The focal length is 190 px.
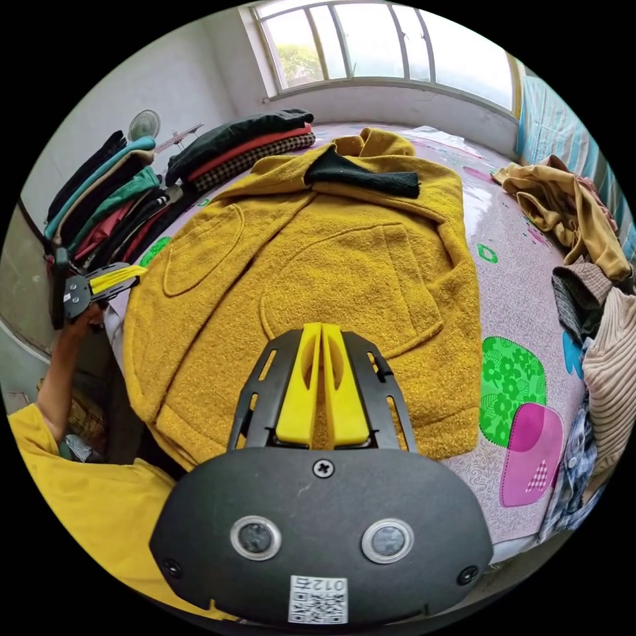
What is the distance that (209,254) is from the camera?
267mm

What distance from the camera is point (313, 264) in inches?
8.54

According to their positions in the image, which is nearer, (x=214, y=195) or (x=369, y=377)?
(x=369, y=377)

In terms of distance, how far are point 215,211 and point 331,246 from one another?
0.30 metres

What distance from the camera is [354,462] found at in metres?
0.04

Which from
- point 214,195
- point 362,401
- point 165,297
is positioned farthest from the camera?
point 214,195

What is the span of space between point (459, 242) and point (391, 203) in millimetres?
127

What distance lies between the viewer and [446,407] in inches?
4.20

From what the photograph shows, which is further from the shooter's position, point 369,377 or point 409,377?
point 409,377

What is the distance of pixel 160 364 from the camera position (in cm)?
18.1

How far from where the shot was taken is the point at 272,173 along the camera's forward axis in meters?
0.30

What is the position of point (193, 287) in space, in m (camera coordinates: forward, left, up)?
(0.236, 0.184, 0.054)

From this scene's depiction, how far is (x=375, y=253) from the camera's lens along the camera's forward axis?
0.21 m

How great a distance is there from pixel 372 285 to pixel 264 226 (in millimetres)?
204

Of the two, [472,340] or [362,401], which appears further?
[472,340]

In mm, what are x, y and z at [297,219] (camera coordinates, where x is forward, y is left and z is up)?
(264, 31, 163)

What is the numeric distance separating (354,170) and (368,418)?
1.272 feet

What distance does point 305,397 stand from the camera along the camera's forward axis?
72mm

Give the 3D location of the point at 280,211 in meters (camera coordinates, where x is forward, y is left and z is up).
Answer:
(0.279, 0.063, 0.192)

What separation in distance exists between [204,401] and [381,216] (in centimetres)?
32.3

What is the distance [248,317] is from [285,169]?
0.31 m

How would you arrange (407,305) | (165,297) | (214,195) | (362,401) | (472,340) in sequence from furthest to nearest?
1. (214,195)
2. (165,297)
3. (407,305)
4. (472,340)
5. (362,401)

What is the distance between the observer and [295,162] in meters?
0.29
